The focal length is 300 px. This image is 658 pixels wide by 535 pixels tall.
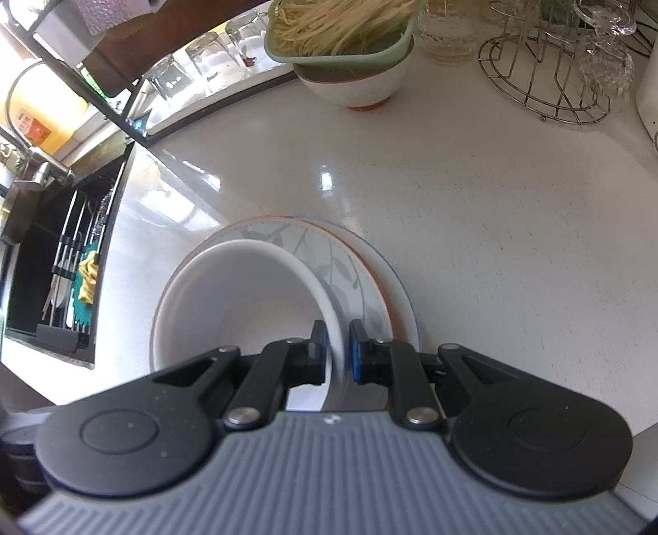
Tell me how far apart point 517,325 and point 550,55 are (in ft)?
1.13

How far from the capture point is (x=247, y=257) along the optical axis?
0.480 feet

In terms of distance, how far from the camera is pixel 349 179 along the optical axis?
264mm

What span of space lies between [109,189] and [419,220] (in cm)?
57.6

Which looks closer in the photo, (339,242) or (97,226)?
(339,242)

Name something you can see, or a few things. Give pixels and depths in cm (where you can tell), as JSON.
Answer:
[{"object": "plates", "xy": [369, 271], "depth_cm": 17.5}, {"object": "dish rack", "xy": [69, 264]}]

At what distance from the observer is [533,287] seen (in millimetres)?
187

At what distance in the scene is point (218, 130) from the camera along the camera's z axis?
35.0 cm

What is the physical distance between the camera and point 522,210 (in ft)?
0.68

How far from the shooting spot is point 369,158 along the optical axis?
267 mm

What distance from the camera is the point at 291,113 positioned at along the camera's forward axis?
320mm

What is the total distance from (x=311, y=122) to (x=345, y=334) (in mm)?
257

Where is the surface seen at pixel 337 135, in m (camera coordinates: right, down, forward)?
(0.005, -0.118, 0.288)

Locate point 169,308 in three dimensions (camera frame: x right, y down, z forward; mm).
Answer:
(-91, 31, 148)

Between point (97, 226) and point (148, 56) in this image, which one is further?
point (97, 226)

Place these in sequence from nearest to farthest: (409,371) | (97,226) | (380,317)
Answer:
(409,371) → (380,317) → (97,226)

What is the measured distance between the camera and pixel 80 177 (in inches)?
19.25

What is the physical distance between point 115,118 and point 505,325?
0.53 meters
